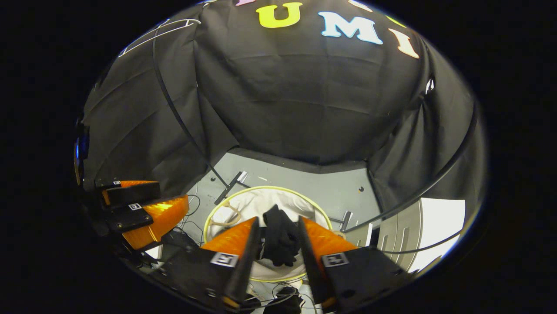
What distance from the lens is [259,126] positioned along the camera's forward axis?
85.1cm

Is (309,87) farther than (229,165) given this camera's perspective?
No

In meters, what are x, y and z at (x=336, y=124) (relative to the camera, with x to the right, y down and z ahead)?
(0.319, -0.224, 0.717)

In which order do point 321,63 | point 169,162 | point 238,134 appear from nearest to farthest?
point 321,63 → point 169,162 → point 238,134

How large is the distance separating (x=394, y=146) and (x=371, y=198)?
414 mm

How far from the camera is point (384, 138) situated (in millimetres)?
727

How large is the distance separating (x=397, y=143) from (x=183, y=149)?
1.383 m

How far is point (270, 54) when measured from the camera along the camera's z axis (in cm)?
49.3

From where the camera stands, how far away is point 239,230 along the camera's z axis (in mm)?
118

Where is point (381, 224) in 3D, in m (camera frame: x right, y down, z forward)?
(0.318, 0.226, 0.303)

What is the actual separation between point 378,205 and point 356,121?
59.8cm

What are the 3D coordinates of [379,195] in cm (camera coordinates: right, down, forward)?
(63.8, 25.8, 70.4)

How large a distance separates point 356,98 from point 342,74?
0.524 ft

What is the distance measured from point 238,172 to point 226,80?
684 millimetres

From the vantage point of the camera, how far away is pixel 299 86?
23.74 inches

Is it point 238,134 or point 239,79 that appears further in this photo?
point 238,134

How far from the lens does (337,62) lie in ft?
1.476

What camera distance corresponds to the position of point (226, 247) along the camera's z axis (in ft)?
0.282

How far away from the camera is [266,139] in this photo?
0.916m

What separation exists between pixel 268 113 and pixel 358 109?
0.505m

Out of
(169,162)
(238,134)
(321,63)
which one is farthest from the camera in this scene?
(238,134)

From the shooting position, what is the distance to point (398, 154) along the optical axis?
25.62 inches
